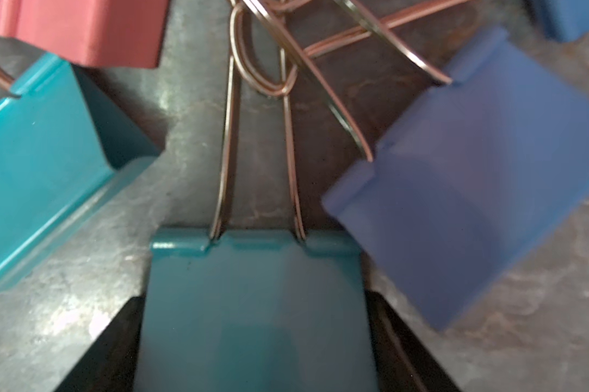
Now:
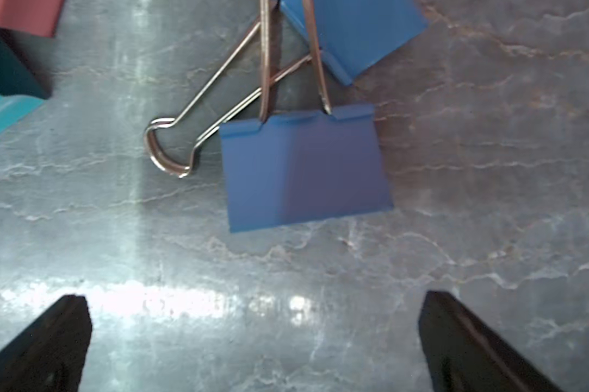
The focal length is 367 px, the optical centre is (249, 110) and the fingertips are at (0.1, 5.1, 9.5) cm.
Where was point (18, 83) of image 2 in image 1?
[126, 142]
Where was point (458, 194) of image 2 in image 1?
out of view
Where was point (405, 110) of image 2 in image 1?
out of view
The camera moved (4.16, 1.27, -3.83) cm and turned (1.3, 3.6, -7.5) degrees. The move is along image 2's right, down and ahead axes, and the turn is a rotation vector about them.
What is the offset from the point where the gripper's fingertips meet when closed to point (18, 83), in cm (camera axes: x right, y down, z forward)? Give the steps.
Same point in image 1: (126, 142)
Lens distortion: small
With the camera's turn undone = (126, 142) rotated by (-1.3, -3.6, 7.5) degrees = (96, 133)
Shift in x = 96 - 18 = 78 px
Pixels from centre = 96 - 249 = -153 px
Depth = (focal length * move right - pixels from centre * move ahead) / shift = (367 * 4.16 - (-153) * (-3.83)) / 78 = (1526.72 - 585.99) / 78 = 940.73 / 78 = 12.1 cm
Right of the camera = (x - centre x) * depth / focal length = (18 - 249) * 12.1 / 367 = -7.6 cm
Down from the camera = (y - centre y) * depth / focal length = (83 - 110) * 12.1 / 367 = -0.9 cm
From the fingertips = (right, down, depth) - fingertips = (-7.6, -0.9, 12.1) - (0.1, 5.1, 9.5) = (-7.7, -6.0, 2.6) cm
Between the fingers? no
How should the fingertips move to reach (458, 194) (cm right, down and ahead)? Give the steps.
Same point in image 1: out of view, so can't triangulate
Depth by eye: about 13.7 cm
Right of the camera: about 7.8 cm
Down from the camera: about 2.9 cm
From the fingertips = (right, down, depth) - fingertips = (7.8, 2.9, 13.7) - (0.1, 5.1, 9.5) = (7.7, -2.2, 4.2) cm
Between the fingers? no
